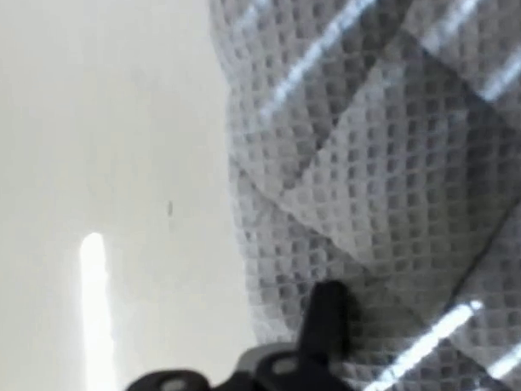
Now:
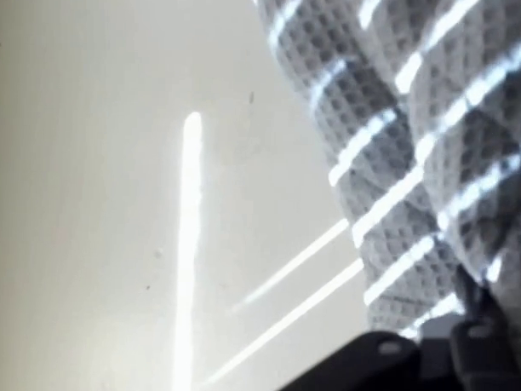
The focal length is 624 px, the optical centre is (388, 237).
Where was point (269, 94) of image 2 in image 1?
[195, 202]
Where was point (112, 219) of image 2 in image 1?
out of view
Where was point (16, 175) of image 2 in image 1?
out of view
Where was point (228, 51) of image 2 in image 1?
[132, 150]
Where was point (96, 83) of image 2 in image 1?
out of view
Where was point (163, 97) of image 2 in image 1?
[46, 216]
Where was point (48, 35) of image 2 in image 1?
out of view
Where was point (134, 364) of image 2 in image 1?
out of view
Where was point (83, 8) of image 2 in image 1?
out of view
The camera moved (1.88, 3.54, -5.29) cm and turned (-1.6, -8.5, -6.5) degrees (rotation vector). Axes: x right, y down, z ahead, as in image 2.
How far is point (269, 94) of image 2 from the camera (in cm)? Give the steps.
Same point in image 1: (195, 202)
Lens distortion: small
Without the rotation = (195, 202) rotated by (1.6, 8.5, 6.5) degrees = (298, 170)
Parallax in y = 170 - 94 = 76 px
Pixels from centre = 170 - 237 = -67 px
Depth = (focal length * move down - pixels from centre * move ahead) / parallax = (624 * 3.54 - (-67) * (-5.29)) / 76 = (2208.96 - 354.43) / 76 = 1854.53 / 76 = 24.4 cm
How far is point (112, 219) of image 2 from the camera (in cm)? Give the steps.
Same point in image 1: out of view, so can't triangulate
Depth by eye ≈ 26.7 cm
